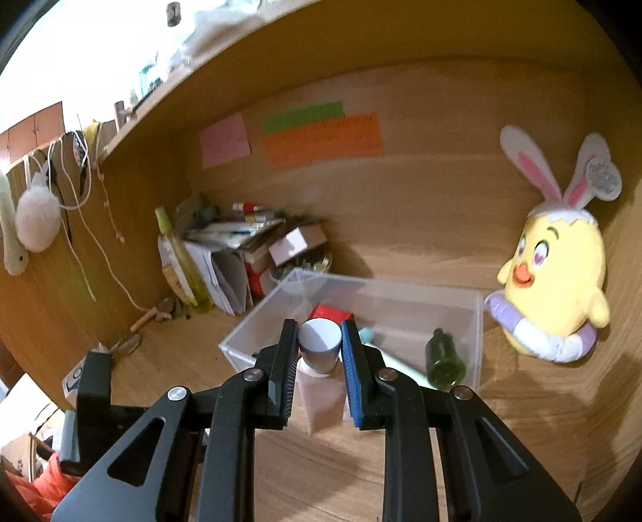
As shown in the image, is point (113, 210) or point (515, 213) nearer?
point (515, 213)

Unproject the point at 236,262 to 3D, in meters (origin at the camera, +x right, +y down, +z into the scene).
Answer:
(-0.135, -0.006, 0.405)

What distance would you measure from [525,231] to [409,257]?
0.651ft

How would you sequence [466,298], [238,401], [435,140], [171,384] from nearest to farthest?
[238,401] < [466,298] < [435,140] < [171,384]

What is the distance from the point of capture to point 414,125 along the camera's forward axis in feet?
0.91

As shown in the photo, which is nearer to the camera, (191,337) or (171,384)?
(171,384)

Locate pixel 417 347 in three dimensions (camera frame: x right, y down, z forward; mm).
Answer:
(131, 106, 290)

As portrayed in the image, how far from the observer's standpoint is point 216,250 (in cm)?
36.4

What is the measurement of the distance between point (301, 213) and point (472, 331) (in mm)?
337

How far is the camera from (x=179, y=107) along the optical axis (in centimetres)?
23.0

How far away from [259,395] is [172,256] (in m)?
0.41

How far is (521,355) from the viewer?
22.2 centimetres

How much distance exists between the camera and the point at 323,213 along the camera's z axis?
1.390 ft

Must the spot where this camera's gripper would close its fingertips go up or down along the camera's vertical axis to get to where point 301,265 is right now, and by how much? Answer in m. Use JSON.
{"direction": "up", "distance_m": 0.037}

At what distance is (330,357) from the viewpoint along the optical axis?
0.11 meters

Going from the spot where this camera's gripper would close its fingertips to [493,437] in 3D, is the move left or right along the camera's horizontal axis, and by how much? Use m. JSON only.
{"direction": "right", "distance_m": 0.049}

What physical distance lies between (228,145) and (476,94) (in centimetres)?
44.2

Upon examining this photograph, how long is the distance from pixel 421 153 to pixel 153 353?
0.56 meters

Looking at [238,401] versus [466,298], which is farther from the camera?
[466,298]

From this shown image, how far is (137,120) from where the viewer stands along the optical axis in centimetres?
19.5

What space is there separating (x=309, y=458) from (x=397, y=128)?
0.41 meters

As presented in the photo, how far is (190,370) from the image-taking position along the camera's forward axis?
32.6 cm

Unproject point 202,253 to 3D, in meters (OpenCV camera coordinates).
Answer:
(-0.185, -0.021, 0.369)

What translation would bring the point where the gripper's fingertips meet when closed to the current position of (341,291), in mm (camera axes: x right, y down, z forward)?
(32, -2, 212)

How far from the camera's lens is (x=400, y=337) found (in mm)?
313

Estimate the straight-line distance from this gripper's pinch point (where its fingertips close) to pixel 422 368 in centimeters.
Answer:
20.1

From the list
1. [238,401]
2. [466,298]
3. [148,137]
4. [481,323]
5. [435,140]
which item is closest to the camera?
[238,401]
